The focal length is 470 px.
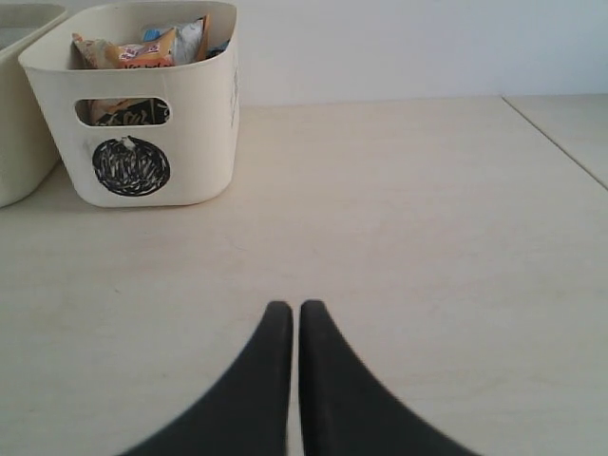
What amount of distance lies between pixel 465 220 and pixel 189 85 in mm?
276

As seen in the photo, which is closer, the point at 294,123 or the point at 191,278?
the point at 191,278

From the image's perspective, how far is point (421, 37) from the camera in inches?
24.62

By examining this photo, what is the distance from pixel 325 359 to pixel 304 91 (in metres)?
0.603

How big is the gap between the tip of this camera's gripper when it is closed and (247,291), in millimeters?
254

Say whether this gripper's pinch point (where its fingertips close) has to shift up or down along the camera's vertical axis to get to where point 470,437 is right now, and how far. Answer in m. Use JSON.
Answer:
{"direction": "down", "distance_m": 0.101}

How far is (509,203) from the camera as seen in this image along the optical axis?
465 mm

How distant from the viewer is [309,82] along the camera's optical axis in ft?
2.138

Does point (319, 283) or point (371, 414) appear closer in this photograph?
point (371, 414)

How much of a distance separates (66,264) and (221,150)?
0.551ft

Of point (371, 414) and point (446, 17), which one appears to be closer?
point (371, 414)

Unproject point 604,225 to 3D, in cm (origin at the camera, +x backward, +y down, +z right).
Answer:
(-43.3, 1.6, 27.7)

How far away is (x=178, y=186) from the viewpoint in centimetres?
44.7

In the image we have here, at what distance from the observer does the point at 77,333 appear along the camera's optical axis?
0.336 meters

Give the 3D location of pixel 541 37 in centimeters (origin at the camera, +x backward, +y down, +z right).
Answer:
(-63.9, -23.1, 32.4)

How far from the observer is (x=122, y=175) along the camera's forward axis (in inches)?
17.00

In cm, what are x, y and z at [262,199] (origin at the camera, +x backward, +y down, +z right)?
(-47.3, -0.8, -4.0)

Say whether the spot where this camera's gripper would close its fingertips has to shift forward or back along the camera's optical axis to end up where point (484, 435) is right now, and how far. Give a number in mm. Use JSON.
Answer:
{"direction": "forward", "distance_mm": 153}

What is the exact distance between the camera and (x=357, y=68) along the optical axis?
64.6cm

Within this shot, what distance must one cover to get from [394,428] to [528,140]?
58.4 cm

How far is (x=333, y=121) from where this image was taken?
62.4cm

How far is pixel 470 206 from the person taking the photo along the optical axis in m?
0.461

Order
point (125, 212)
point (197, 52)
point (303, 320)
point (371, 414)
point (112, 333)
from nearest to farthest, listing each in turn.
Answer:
point (371, 414), point (303, 320), point (112, 333), point (125, 212), point (197, 52)

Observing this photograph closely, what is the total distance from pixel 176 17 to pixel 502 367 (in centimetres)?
50.9

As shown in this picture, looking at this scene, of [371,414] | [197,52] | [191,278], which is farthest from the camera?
[197,52]

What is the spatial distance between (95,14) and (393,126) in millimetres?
381

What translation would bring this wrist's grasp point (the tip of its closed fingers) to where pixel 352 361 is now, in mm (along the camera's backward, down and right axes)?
(33, -3, 10)
